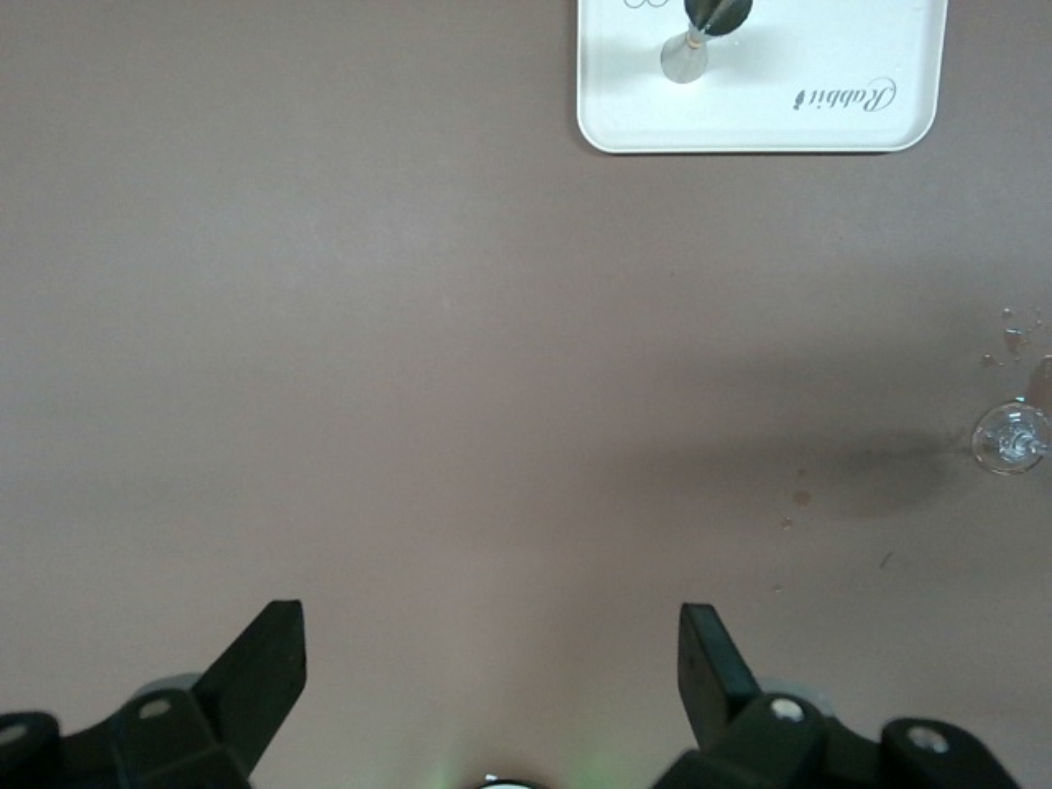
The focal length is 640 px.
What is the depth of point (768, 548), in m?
0.63
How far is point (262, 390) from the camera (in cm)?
61.7
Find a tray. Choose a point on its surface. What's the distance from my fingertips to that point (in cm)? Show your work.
Where the fingertips would meet: pixel (491, 642), depth ~ 16.4 cm
Tray: pixel (855, 114), depth ~ 55.5 cm
Forward = object depth - fingertip depth = 55.5 - 16.4 = 39.1 cm
Right of the fingertips ~ 29.5 cm
Down from the fingertips ~ -31.5 cm
Distance = sqrt(forward**2 + right**2 + down**2) = sqrt(39.1**2 + 29.5**2 + (-31.5)**2) = 58.2 cm
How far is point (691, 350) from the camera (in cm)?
59.7
